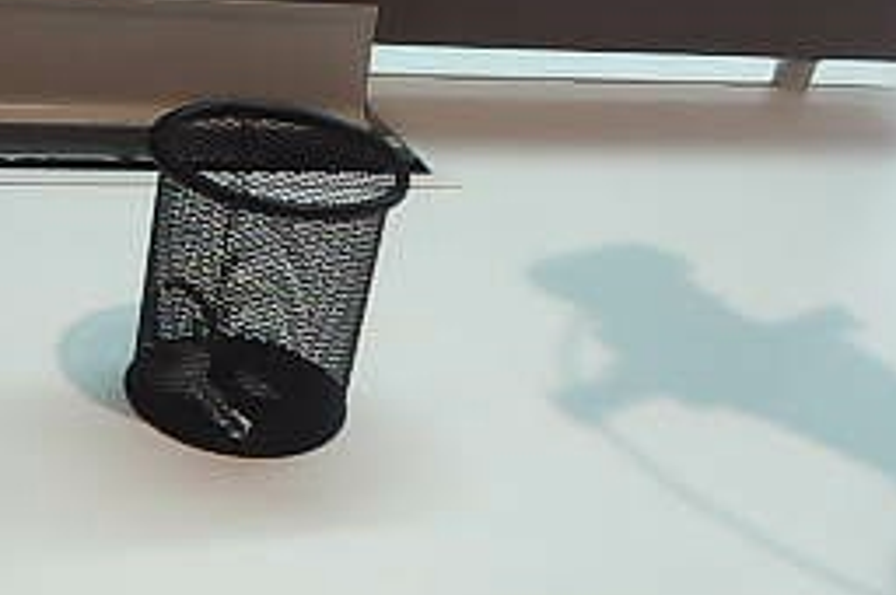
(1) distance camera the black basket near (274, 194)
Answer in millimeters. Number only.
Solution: 540
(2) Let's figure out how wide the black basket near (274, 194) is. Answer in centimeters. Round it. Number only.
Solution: 8
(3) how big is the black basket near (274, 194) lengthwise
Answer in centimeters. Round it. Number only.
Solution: 12
